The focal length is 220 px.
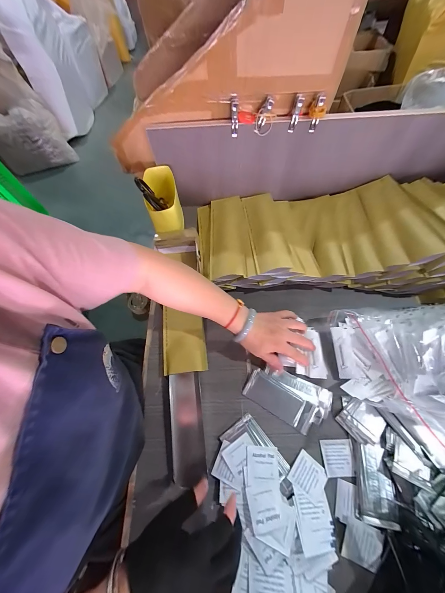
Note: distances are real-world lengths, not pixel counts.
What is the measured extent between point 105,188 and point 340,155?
2342 mm

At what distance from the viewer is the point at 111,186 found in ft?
7.18

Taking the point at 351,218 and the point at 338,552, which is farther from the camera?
the point at 351,218

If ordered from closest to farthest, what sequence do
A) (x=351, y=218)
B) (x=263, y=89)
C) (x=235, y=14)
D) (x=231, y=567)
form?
1. (x=231, y=567)
2. (x=235, y=14)
3. (x=263, y=89)
4. (x=351, y=218)

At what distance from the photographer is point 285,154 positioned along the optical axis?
1.619 feet

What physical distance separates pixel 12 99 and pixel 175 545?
279.0 cm

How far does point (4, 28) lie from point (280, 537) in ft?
9.93

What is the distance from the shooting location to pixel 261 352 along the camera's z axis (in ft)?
1.30

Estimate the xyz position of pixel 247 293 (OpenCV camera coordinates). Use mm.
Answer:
(56, -7, 502)

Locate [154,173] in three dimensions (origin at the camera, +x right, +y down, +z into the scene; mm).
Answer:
(-166, -300, 535)

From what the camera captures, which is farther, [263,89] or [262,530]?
[263,89]

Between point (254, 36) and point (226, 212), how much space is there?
1.020 ft

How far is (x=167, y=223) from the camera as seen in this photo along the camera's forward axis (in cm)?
48.0

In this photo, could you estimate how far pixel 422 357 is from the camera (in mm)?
340

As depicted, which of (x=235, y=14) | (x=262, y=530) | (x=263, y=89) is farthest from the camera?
(x=263, y=89)

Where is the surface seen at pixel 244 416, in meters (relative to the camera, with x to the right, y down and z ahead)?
(0.038, 0.210, 0.385)

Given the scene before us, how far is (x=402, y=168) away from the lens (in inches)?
21.23

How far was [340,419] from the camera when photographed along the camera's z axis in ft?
1.23

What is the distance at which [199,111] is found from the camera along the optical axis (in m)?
0.46

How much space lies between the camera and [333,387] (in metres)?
0.41

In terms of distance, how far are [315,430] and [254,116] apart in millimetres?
610

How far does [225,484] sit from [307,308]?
0.35 m

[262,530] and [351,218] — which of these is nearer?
[262,530]
